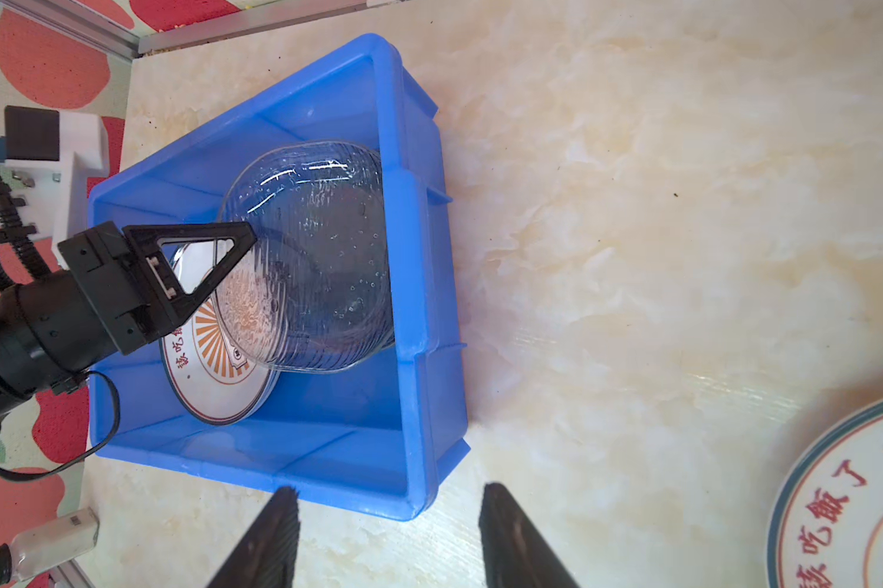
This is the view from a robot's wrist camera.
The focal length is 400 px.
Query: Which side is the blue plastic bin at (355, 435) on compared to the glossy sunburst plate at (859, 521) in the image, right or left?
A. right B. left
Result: B
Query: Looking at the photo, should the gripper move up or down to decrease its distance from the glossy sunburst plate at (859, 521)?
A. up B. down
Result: B
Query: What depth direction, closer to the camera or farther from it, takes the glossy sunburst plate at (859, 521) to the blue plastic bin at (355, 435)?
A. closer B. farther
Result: B
